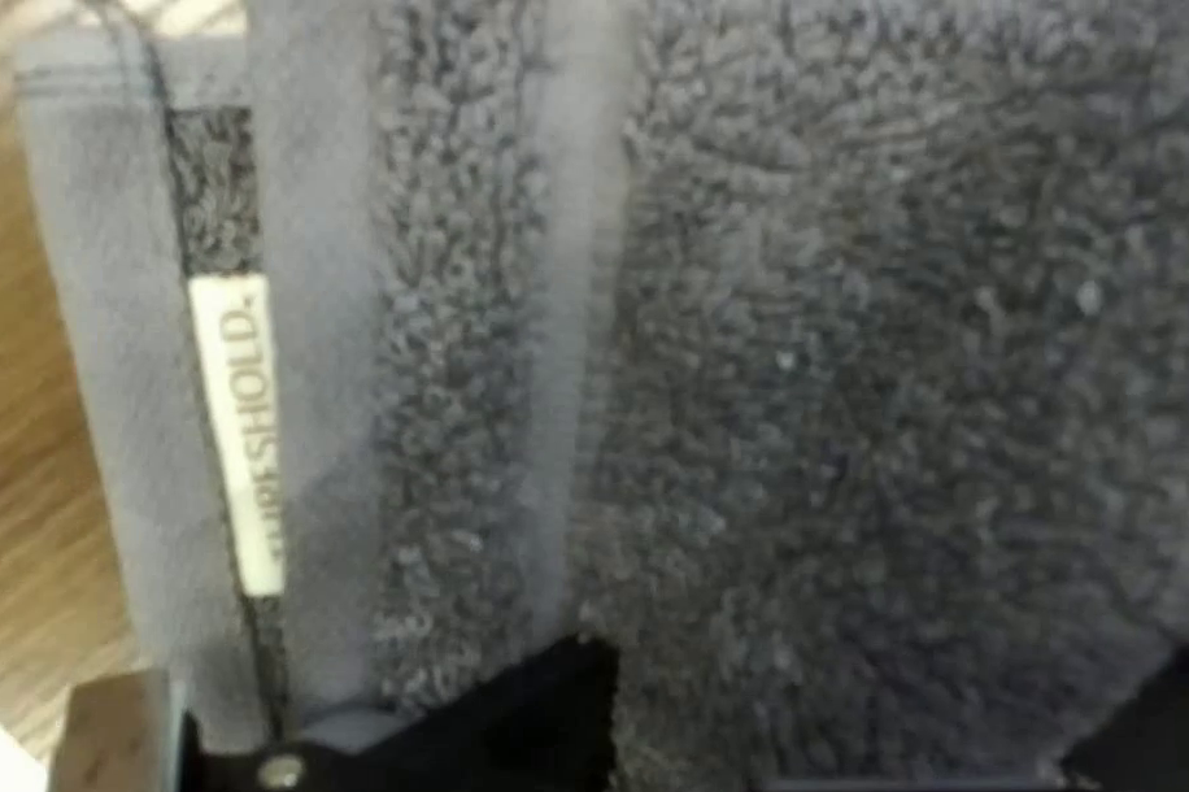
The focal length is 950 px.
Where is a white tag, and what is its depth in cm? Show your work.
Position in the image: (225, 296)
Edge pixels: (225, 275), (268, 594)
Size in the image = sqrt((268 - 225)**2 + (594 - 275)**2) = 322 px
Actual size ~ 4.2 cm
Depth = focal length * actual size / size in the image = 950 * 4.2 / 322 = 12.4 cm
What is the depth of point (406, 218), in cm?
10.9
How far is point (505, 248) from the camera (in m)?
0.112
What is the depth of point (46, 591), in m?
0.123
